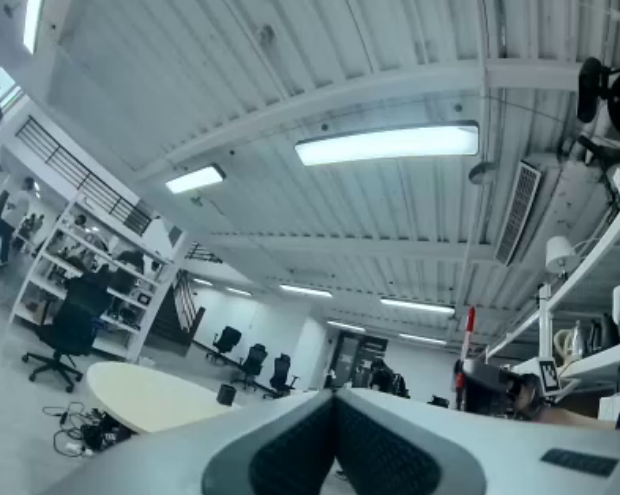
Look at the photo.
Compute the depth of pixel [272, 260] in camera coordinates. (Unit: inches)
201.0 in.

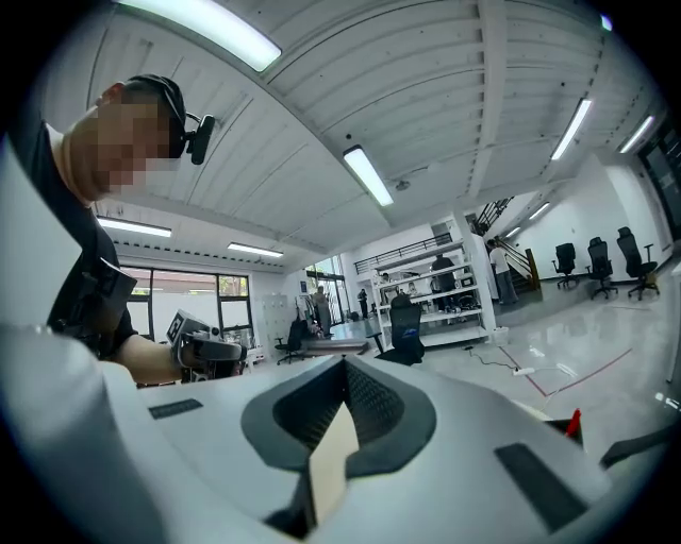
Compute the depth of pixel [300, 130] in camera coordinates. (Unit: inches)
43.1 in.

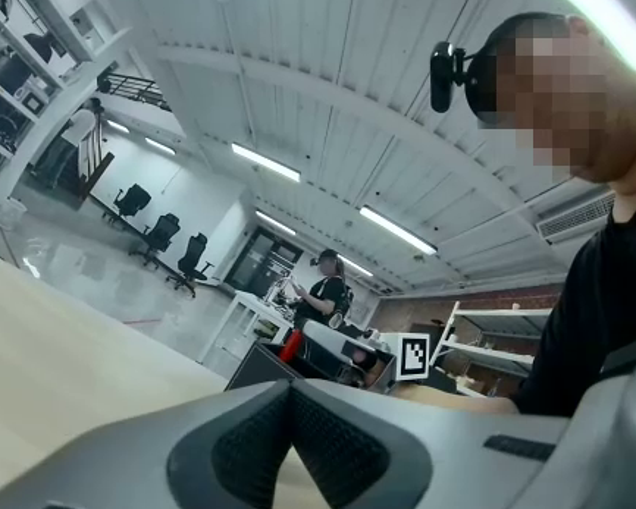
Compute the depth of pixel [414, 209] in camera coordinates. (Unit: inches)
121.2 in.

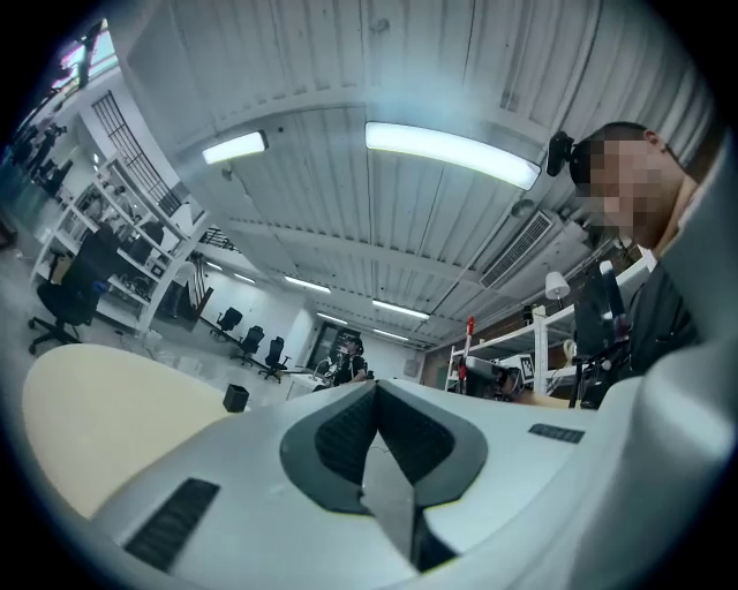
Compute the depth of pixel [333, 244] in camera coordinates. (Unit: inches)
104.3 in.

